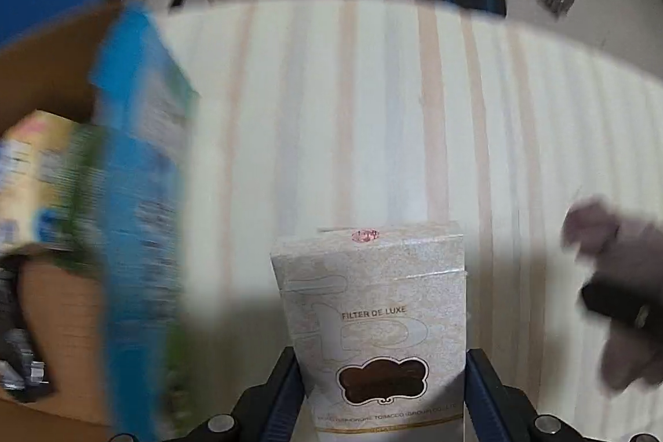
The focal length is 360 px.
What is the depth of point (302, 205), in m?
0.227
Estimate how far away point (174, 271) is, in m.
0.206
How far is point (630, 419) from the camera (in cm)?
28.0
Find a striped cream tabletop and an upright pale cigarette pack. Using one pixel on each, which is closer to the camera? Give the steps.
Striped cream tabletop: pixel (409, 128), depth ≈ 24.0 cm
Upright pale cigarette pack: pixel (374, 343), depth ≈ 10.4 cm
Compare the depths: 10.4 < 24.0
Answer: upright pale cigarette pack
